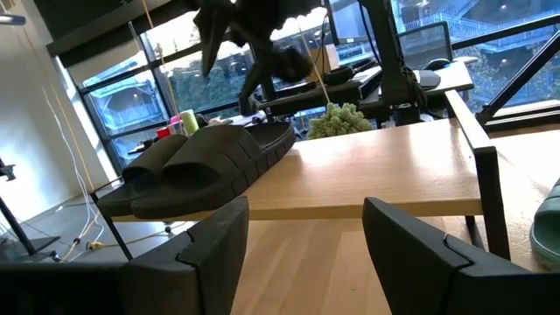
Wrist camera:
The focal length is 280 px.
Measured sideways from the fingers, the position of the black leg at (473, 226) is 239 mm right.
The depth of the black leg at (473, 226) is 366 mm.
Aligning the fingers with the black leg at (473, 226), as seen in the wrist camera, takes a vertical move of 150 mm down.
